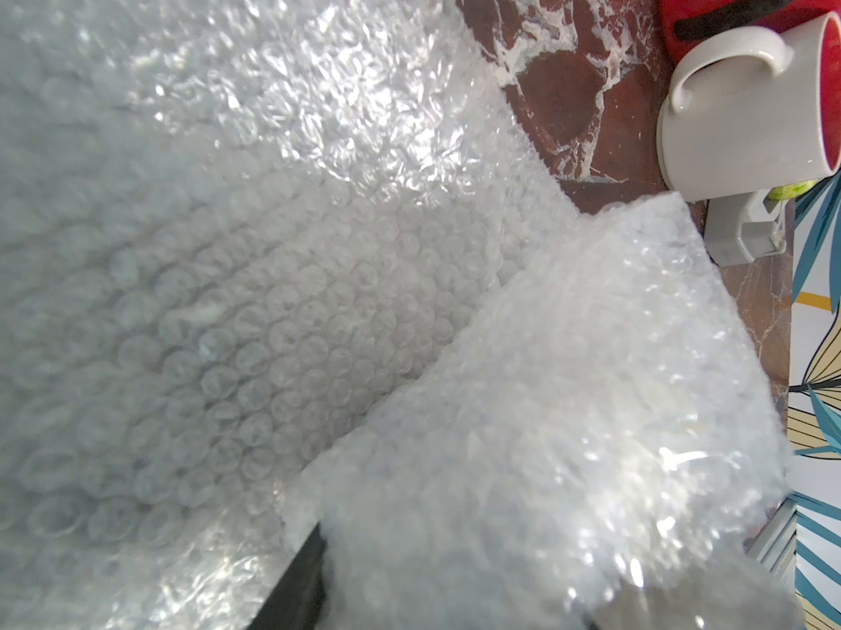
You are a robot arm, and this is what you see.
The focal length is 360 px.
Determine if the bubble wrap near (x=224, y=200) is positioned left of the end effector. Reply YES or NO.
YES.
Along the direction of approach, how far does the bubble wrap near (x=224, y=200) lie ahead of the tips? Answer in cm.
4.9cm.
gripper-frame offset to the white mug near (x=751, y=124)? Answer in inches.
7.9in to the right, 3.5in up, 7.2in forward.
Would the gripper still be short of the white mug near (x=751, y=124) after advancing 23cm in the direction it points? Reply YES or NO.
NO.
